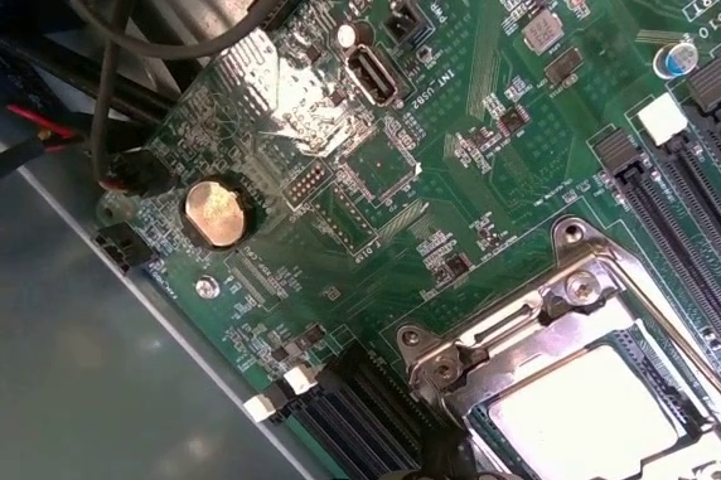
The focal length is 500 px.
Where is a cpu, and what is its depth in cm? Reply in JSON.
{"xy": [586, 412], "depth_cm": 14.0}
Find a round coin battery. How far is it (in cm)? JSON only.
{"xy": [213, 211], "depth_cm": 14.6}
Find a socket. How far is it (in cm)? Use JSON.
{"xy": [618, 373], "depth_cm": 13.4}
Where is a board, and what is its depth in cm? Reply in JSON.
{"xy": [380, 173], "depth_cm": 13.5}
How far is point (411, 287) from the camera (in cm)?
14.7
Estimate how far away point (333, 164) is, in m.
0.137
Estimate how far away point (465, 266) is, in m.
0.139
